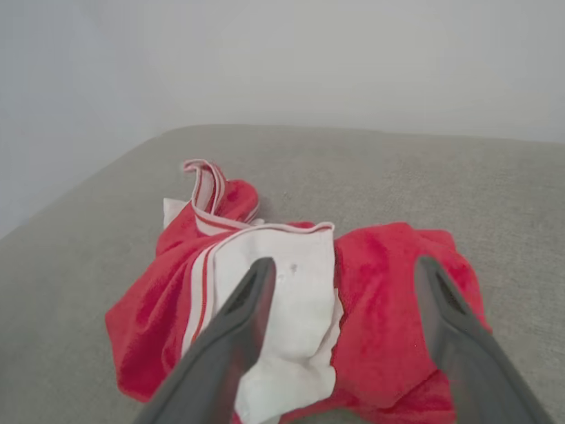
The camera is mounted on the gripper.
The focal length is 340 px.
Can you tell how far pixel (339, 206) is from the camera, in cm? Roughly 33.5 cm from the viewpoint.
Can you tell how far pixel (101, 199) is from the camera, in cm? Roughly 51.9 cm from the viewpoint.
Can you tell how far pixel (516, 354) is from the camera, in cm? Roughly 18.2 cm from the viewpoint.
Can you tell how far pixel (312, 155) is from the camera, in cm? Roughly 44.0 cm from the viewpoint.
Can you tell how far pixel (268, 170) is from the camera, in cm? Roughly 43.5 cm from the viewpoint.
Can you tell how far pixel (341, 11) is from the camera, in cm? Roughly 50.9 cm from the viewpoint.
